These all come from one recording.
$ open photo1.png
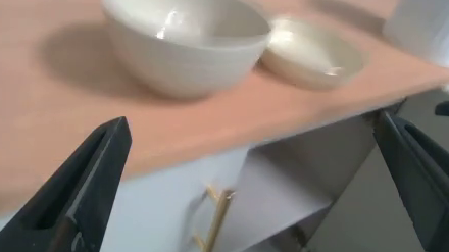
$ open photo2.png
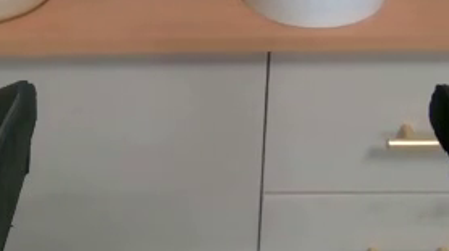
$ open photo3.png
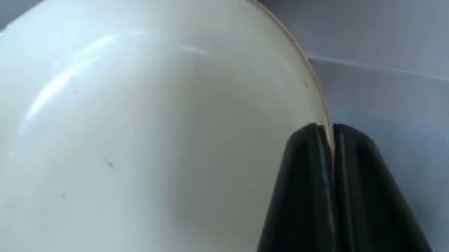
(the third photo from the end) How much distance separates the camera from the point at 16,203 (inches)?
The distance from the camera to the point at 16,203 is 8.0 in.
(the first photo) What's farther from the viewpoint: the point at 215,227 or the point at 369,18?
Comparing the point at 369,18 and the point at 215,227, the more distant object is the point at 369,18.
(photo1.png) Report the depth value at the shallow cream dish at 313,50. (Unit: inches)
The z-distance from the camera to the shallow cream dish at 313,50 is 18.8 in.
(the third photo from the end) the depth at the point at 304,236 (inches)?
The range from the camera to the point at 304,236 is 34.0 in.
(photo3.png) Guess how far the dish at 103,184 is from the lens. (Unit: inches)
The camera's distance to the dish at 103,184 comes out to 7.8 in.
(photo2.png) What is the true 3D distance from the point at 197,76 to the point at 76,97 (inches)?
The estimated distance from the point at 76,97 to the point at 197,76 is 5.0 in.
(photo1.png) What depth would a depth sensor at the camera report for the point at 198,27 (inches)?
The range from the camera to the point at 198,27 is 15.0 in.
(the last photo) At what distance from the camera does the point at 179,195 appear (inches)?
The point at 179,195 lies at roughly 7.4 in from the camera.
